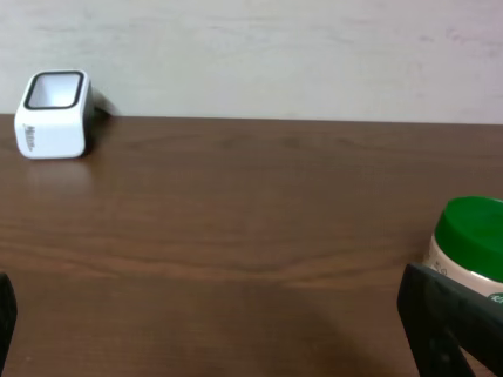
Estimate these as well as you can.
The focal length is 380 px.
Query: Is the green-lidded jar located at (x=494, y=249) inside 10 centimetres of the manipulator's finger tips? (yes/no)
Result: no
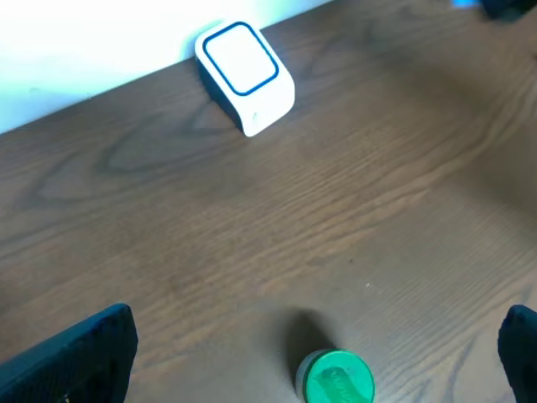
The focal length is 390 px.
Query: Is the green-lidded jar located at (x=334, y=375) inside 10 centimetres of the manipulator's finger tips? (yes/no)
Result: no
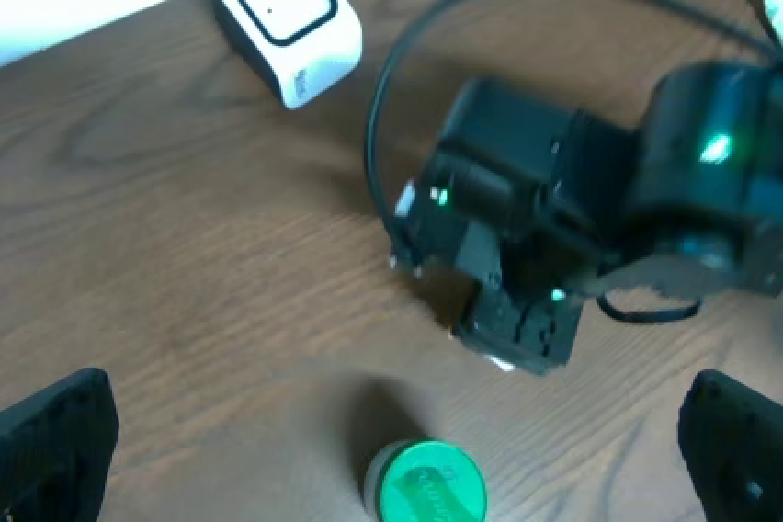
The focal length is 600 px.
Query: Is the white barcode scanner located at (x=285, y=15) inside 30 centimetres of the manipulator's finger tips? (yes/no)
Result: no
